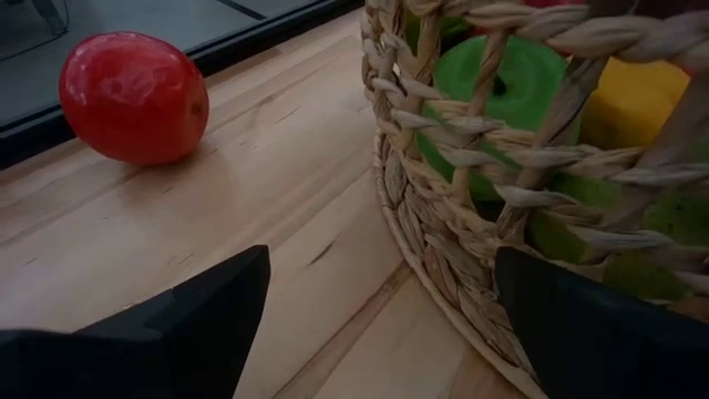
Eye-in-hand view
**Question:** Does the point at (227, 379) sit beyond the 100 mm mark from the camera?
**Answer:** No.

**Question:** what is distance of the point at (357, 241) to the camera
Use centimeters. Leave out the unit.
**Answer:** 20.4

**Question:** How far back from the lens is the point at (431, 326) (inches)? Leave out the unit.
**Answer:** 6.8

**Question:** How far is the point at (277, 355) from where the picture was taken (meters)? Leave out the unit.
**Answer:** 0.162

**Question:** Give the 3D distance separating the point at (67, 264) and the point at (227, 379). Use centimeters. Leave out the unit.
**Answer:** 16.3

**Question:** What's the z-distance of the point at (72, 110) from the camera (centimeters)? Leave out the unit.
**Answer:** 19.2

